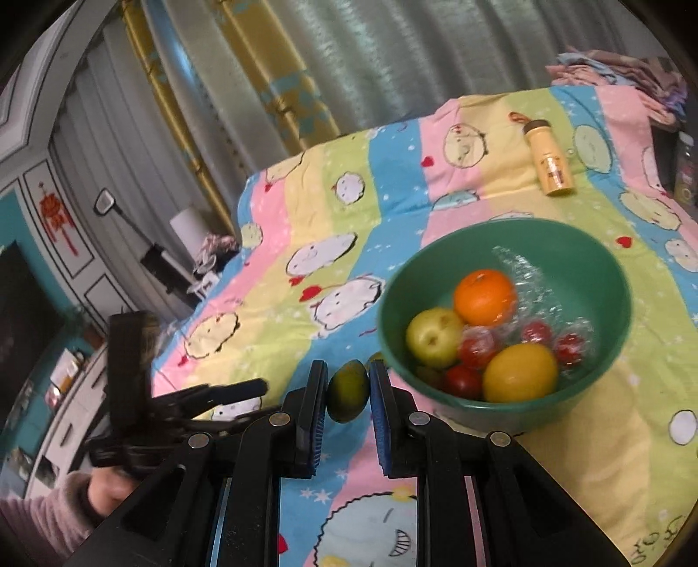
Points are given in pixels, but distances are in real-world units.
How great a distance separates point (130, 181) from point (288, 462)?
191.7 centimetres

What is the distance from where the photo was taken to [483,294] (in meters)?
0.215

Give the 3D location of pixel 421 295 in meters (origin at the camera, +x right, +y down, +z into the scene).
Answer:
(0.074, -0.003, 0.260)

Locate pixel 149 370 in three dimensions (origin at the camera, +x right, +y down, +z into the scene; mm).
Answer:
(-138, 51, 146)

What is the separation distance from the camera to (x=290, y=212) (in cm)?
67.2

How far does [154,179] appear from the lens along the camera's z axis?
115.0 cm

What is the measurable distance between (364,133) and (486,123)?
28.5cm

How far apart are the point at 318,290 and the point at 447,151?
37.3cm

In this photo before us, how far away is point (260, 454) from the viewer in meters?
0.062

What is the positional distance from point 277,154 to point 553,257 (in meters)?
1.131

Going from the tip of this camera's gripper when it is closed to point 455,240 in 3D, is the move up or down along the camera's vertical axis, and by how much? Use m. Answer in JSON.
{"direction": "up", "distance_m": 0.096}

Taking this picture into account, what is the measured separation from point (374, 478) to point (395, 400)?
0.126 m

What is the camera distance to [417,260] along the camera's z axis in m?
0.258

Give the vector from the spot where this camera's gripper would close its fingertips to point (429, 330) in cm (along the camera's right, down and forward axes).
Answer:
(6.6, -1.1, 8.1)

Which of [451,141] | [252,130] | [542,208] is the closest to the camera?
[542,208]

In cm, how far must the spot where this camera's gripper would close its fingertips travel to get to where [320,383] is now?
2.8

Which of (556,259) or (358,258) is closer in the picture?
(556,259)

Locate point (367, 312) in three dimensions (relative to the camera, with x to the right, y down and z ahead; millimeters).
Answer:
(27, 18, 347)

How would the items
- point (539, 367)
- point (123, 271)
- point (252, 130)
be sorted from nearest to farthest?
1. point (539, 367)
2. point (252, 130)
3. point (123, 271)

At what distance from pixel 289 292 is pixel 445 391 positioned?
0.353 meters

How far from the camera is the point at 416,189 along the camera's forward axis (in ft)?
1.735

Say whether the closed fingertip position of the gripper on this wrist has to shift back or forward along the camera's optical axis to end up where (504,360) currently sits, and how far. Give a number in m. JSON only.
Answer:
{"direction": "forward", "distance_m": 0.029}

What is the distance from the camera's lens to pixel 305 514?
0.163 m

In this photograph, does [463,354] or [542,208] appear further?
[542,208]

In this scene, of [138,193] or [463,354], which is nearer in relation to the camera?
[463,354]

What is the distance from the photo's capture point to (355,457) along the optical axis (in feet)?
0.632

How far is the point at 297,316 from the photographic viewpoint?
1.350 ft
